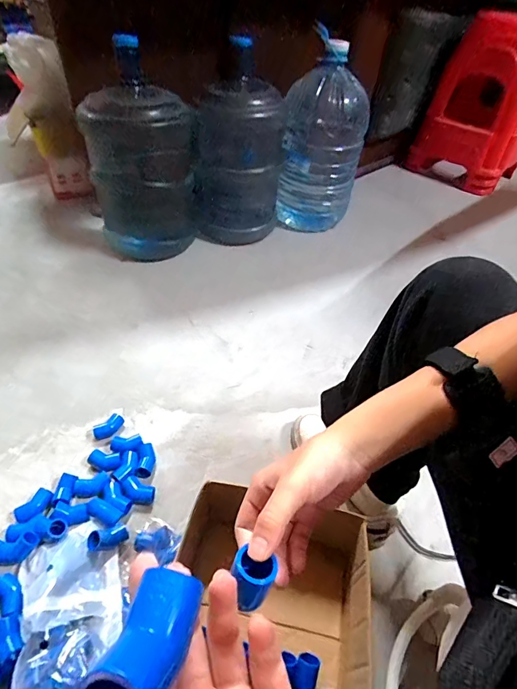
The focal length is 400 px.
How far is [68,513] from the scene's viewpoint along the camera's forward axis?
0.606 m

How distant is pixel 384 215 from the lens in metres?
1.446

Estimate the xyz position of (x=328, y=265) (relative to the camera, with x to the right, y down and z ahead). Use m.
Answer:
(0.248, -0.281, 1.416)

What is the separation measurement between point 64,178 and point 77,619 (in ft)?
3.837

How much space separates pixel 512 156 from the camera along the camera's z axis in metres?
1.450

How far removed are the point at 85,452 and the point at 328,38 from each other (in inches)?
39.01

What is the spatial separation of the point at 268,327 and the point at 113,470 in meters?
0.481

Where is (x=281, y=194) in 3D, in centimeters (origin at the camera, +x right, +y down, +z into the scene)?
(7.0, -45.2, 119.9)

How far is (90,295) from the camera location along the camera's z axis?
3.313ft

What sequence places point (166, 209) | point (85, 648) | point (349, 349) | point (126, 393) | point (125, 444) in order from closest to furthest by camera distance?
point (85, 648) < point (125, 444) < point (126, 393) < point (349, 349) < point (166, 209)

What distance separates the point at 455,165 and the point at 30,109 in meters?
1.465

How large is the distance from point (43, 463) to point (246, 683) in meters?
0.617

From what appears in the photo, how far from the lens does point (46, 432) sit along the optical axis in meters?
0.716

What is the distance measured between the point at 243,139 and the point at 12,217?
2.403ft

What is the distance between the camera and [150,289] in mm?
1024

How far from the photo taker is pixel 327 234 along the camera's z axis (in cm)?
135.6

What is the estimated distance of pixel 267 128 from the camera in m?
1.002

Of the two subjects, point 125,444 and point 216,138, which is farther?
point 216,138

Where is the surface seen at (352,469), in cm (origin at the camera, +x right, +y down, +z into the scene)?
(6.8, 9.0, 28.6)

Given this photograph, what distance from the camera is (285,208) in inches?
48.78

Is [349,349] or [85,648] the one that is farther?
[349,349]

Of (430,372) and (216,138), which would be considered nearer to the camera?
(430,372)

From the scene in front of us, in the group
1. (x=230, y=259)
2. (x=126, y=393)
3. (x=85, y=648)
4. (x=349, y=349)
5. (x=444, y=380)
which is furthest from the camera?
(x=230, y=259)
